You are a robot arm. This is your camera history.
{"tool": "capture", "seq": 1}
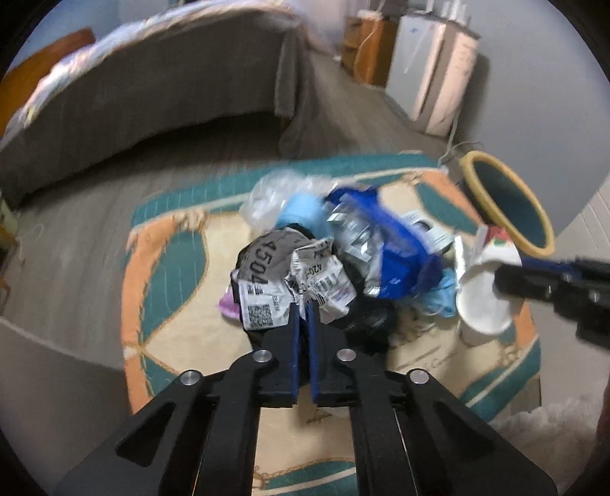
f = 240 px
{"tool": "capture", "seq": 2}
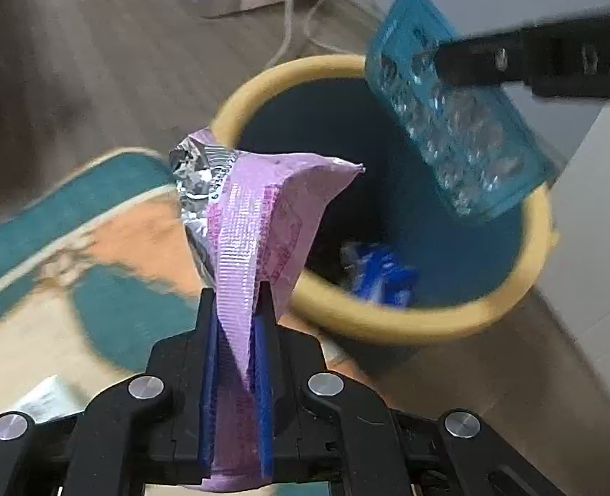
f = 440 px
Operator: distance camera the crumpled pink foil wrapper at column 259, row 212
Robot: around 0.112 m
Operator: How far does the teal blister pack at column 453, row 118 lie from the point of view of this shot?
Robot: around 0.167 m
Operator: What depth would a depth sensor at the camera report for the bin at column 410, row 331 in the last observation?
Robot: around 0.232 m
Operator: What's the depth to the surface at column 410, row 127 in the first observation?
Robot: around 0.906 m
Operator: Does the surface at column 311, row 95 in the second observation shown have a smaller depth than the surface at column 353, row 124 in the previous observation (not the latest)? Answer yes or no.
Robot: yes
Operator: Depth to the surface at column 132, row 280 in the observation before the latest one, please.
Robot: around 0.219 m
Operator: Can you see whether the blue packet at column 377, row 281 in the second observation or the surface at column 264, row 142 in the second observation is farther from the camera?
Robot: the blue packet at column 377, row 281 in the second observation
